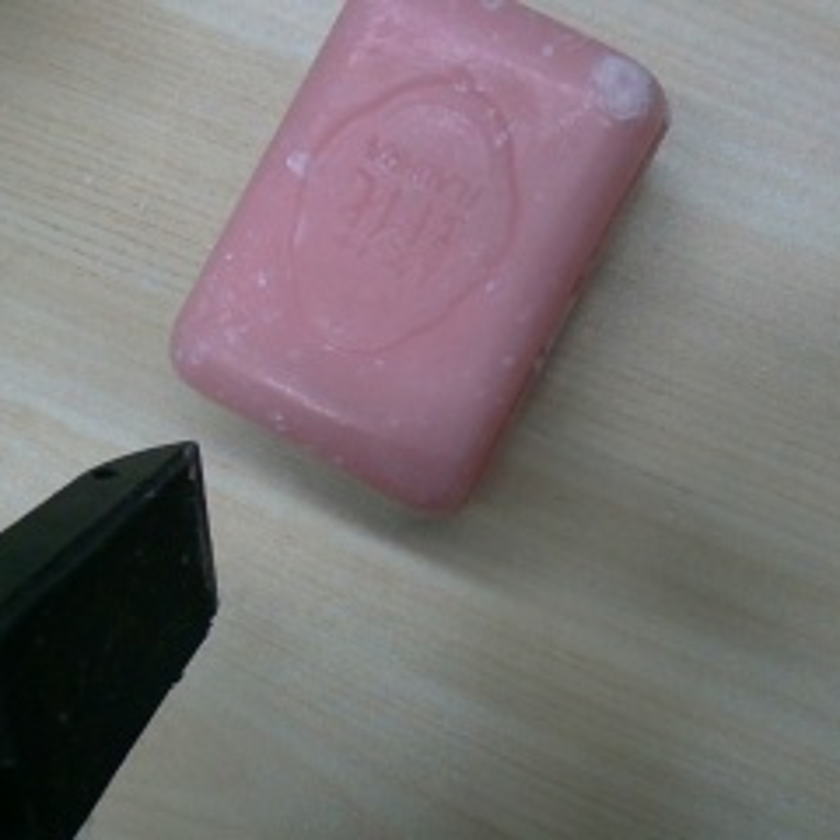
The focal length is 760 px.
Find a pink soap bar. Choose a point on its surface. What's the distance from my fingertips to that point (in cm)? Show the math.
Where the fingertips would meet: at (569, 463), depth ~ 11.2 cm
Pink soap bar: at (470, 131), depth ~ 11.2 cm
Ahead = object depth - fingertip depth = 11.2 - 11.2 = 0.0 cm
Right of the fingertips ~ -1.5 cm
Down from the fingertips ~ -4.9 cm
Straight-line distance = sqrt(ahead**2 + right**2 + down**2) = sqrt(0.0**2 + (-1.5)**2 + (-4.9)**2) = 5.1 cm
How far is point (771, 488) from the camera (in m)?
0.137
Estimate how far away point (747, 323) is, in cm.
13.9
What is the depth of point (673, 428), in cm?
13.9
